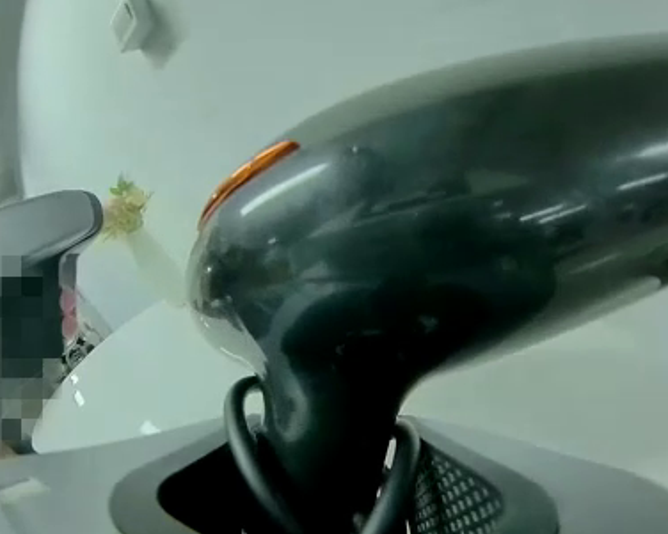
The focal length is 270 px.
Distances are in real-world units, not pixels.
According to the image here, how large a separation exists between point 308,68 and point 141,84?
419mm

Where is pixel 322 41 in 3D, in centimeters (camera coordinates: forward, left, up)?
(29.1, 1.5, 28.9)

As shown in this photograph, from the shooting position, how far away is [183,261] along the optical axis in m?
0.756

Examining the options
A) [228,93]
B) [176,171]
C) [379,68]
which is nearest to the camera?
[379,68]

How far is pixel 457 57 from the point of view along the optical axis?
0.240 metres

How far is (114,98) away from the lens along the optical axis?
0.504m

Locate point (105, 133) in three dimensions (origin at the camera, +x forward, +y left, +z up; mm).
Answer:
(595, 648, 395)

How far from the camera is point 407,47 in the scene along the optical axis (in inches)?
10.13

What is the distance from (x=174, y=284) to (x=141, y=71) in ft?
1.592

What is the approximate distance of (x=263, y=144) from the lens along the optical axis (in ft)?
1.367

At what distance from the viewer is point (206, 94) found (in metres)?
0.406

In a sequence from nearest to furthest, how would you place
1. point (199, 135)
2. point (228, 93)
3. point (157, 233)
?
point (228, 93) < point (199, 135) < point (157, 233)

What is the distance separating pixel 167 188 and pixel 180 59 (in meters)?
0.311

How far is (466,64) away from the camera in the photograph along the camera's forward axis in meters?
0.233

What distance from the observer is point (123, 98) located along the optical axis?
19.32 inches

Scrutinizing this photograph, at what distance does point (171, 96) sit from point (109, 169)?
0.464 meters

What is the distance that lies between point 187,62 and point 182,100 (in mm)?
72

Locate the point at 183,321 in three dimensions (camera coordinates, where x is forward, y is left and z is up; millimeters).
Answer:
(552, 341, -121)

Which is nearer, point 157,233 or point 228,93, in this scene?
point 228,93

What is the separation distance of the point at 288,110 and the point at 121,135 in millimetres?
544

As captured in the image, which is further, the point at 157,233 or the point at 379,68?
the point at 157,233

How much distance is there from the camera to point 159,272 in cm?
56.6
